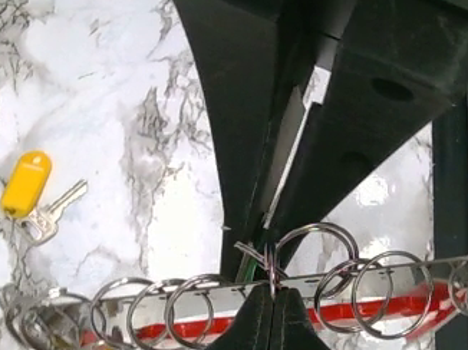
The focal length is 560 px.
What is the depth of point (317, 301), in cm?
14.6
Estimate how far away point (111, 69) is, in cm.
40.5
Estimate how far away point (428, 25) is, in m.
0.088
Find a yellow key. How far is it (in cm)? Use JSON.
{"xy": [25, 187], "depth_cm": 36.8}
